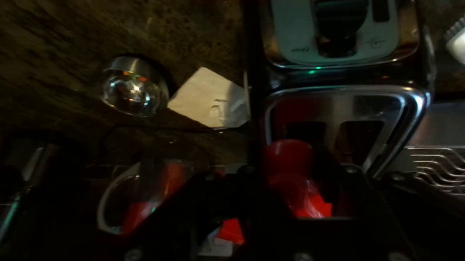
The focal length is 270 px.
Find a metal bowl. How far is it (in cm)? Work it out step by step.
Position in the image: (131, 83)
Opposite edges: (100, 73), (167, 99)
Size in the image = sqrt((167 - 100)**2 + (99 - 73)**2) = 72 px
Physical size ~ 10.9 cm
Distance from the camera = focal length * physical size / size in the image = 270 * 10.9 / 72 = 40.9 cm
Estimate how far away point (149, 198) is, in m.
0.620
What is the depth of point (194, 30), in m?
0.383
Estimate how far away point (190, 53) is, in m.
0.423
